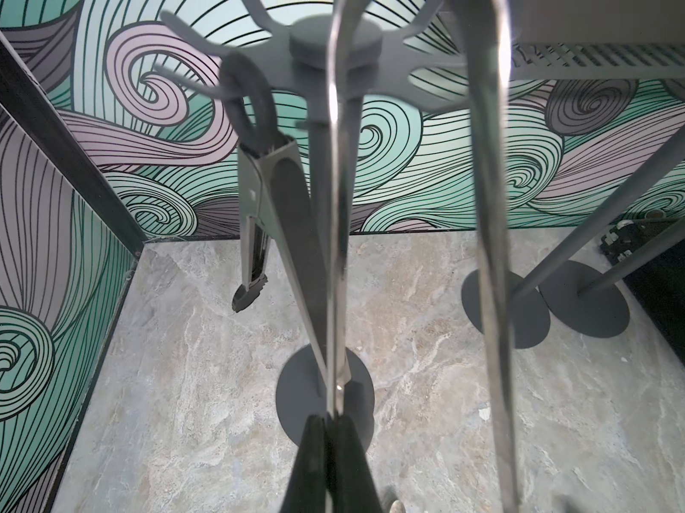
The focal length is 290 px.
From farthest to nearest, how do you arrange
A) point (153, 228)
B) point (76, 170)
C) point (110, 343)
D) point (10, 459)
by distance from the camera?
point (153, 228)
point (110, 343)
point (76, 170)
point (10, 459)

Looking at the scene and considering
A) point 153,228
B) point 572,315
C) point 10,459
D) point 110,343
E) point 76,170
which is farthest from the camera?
point 153,228

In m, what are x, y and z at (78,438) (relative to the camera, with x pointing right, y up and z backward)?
(-0.355, -0.230, -0.361)

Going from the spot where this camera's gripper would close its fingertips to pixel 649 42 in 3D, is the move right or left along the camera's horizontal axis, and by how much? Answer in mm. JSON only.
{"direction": "right", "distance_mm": 230}

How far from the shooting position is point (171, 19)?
0.32 metres

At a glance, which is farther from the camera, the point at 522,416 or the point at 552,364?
the point at 552,364

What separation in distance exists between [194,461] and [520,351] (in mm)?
493

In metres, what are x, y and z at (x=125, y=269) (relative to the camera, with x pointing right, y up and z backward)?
(-0.424, -0.025, -0.538)

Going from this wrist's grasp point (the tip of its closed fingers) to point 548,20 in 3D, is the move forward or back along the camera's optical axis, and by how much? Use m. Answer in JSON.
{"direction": "forward", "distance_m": 0.121}

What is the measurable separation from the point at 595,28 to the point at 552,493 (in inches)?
18.12

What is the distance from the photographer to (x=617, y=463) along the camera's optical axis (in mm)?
391

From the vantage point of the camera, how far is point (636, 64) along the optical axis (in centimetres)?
24.1

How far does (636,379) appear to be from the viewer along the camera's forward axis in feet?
1.49

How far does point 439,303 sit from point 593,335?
0.792ft

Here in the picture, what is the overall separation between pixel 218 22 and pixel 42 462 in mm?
573

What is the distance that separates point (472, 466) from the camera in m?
0.38

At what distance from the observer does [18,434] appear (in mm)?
330

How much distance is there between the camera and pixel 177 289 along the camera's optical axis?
49.0 centimetres

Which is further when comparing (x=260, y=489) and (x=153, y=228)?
(x=153, y=228)

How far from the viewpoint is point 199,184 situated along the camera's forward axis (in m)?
0.49

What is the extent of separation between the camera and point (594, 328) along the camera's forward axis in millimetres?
493

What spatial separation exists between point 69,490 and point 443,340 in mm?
537

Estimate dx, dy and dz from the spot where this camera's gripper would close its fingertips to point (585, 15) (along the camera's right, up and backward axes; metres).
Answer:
(0.173, 0.209, -0.119)

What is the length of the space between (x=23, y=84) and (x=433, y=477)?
2.252 ft

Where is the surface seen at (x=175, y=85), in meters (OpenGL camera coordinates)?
(-0.220, 0.210, -0.369)

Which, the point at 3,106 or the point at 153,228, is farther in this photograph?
the point at 153,228

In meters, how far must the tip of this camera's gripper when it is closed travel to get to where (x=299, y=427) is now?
0.34
